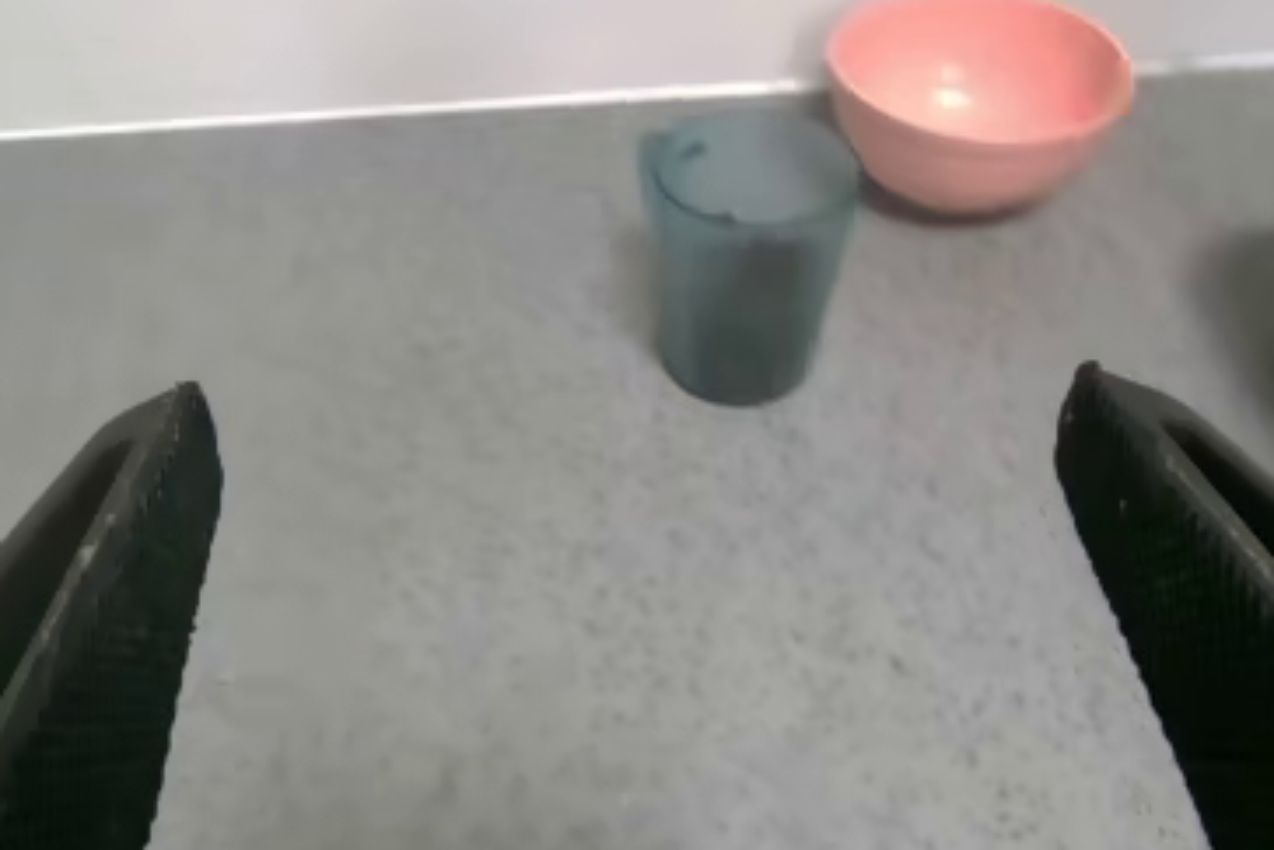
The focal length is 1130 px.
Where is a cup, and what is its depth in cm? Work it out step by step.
Pixel: (747, 169)
Edges: (749, 113), (749, 404)
Size in the image = 404 − 113 = 291 px
Physical size ≈ 12.6 cm
Depth = focal length × physical size ÷ size in the image = 1130 × 12.6 ÷ 291 = 48.9 cm
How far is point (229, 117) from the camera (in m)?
0.695
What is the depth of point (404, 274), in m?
0.594
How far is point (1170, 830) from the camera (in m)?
0.380
